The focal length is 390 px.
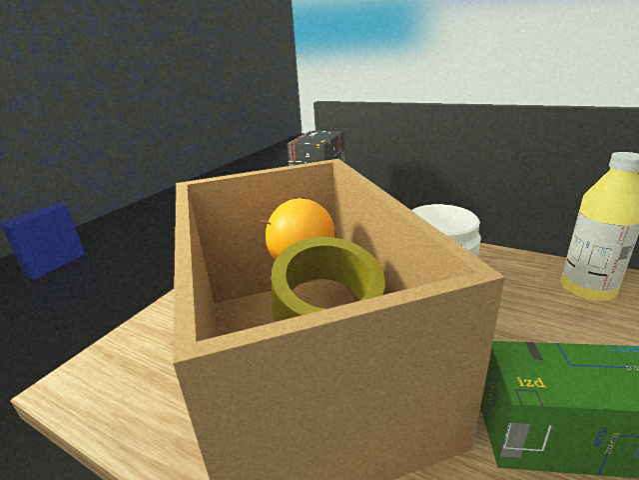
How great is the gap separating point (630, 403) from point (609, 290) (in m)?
0.254

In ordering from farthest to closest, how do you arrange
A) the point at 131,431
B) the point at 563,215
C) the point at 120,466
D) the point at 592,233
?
1. the point at 563,215
2. the point at 592,233
3. the point at 131,431
4. the point at 120,466

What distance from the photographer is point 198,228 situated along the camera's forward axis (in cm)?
47.1

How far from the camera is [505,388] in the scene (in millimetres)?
290

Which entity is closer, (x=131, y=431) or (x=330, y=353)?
(x=330, y=353)

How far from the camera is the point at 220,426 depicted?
225mm

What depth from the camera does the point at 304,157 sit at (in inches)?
24.12

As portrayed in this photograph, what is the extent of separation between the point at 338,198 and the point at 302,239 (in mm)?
122

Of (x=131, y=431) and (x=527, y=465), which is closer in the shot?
(x=527, y=465)

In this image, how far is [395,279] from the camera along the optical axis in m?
0.375

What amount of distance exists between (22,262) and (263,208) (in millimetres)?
2523

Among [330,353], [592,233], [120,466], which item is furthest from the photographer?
[592,233]

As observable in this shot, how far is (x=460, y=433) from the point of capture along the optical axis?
0.307 meters

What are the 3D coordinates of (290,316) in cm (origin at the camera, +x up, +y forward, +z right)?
(-6.3, 32.5, -2.4)

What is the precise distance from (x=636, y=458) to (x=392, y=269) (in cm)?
22.7

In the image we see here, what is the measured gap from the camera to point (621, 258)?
0.456 m

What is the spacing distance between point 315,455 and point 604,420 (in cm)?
20.3

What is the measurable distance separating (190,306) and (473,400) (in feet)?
0.713

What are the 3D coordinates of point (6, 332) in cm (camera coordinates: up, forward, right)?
(-45.8, 193.6, -155.1)

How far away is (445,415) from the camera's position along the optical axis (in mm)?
290

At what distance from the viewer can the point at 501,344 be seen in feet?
1.070

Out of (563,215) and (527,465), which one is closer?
(527,465)

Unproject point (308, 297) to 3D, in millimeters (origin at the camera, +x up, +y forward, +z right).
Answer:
(-77, 521, -15)
